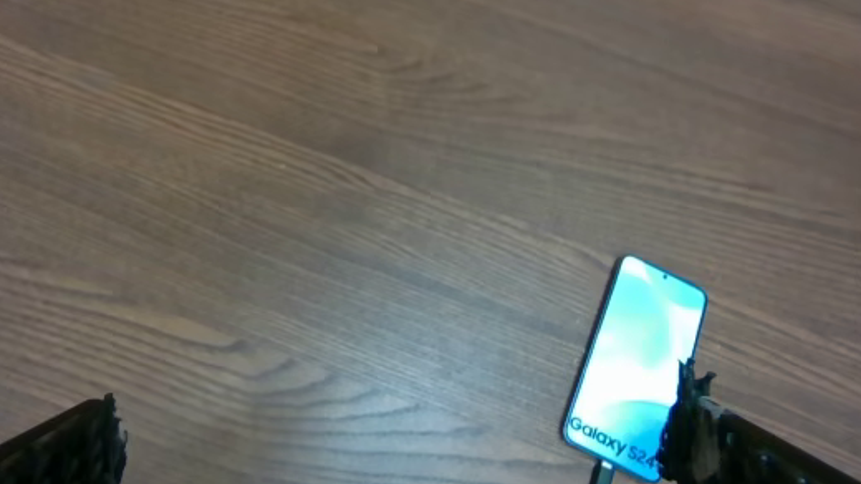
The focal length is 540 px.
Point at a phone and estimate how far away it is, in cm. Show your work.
Location: (648, 329)
Opposite edges: (608, 461), (669, 273)
Size in the image = sqrt((669 - 608)^2 + (461 - 273)^2) = 198 px
Real size: about 15.3 cm
Depth = focal length * real size / size in the image = 540 * 15.3 / 198 = 41.7 cm
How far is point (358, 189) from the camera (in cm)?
42.9
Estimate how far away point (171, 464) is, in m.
0.344
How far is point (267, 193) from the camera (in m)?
0.419
